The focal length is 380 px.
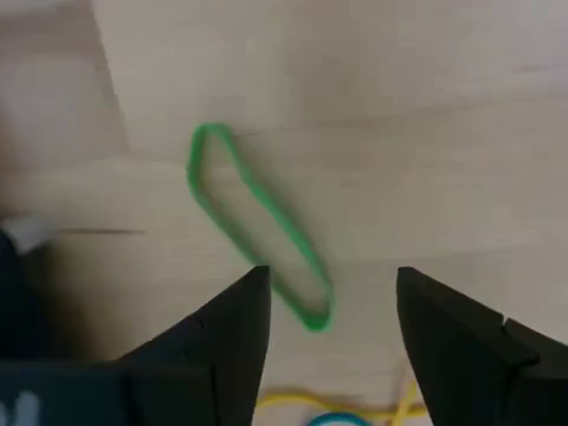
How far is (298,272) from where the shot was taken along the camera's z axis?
134mm

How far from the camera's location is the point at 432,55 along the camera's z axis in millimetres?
110

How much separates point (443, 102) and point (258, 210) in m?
0.07

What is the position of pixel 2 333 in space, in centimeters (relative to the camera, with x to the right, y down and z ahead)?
(-9.4, 4.0, 12.7)

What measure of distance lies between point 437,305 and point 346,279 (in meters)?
0.06

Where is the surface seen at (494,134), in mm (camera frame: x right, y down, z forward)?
(64, -24, 115)

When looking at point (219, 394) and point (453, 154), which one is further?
point (453, 154)

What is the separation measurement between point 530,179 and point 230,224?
0.319ft

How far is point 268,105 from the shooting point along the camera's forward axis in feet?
0.39

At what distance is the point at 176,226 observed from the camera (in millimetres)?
132

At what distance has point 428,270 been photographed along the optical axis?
5.12 inches

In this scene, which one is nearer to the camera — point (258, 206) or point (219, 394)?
point (219, 394)

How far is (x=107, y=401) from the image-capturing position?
0.119 feet

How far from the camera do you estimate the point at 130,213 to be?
132 mm

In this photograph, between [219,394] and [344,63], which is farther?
[344,63]

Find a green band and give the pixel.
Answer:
[256, 225]

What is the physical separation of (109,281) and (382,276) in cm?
9.9

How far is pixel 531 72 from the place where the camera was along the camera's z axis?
0.11 metres
